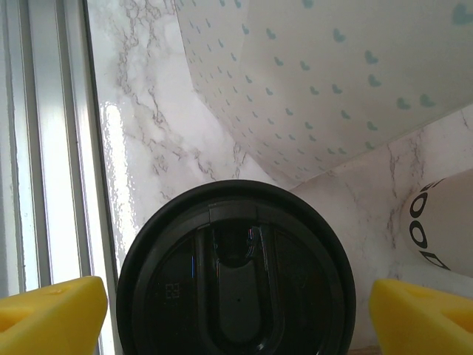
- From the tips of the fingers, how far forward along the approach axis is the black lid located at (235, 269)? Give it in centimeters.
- 0.7 cm
